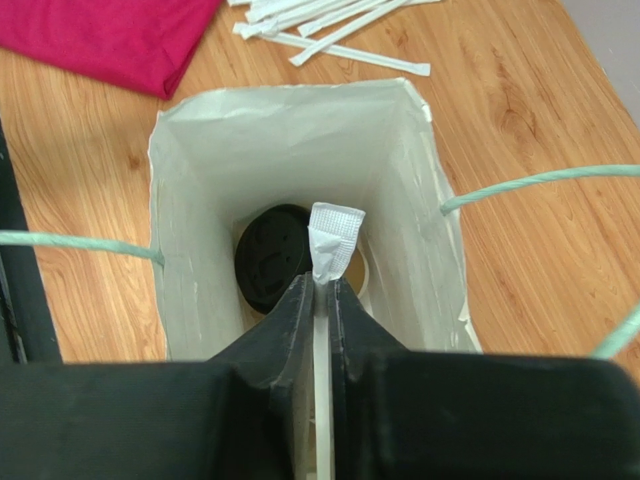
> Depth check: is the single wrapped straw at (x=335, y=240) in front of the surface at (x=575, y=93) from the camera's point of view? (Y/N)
Y
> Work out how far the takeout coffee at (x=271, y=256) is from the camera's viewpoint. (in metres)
Approx. 0.324m
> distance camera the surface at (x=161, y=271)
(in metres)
Approx. 0.188m
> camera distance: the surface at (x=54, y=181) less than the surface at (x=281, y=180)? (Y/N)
N
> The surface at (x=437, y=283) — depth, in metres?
Approx. 0.202m
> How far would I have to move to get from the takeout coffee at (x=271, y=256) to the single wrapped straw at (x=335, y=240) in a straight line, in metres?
Approx. 0.174m
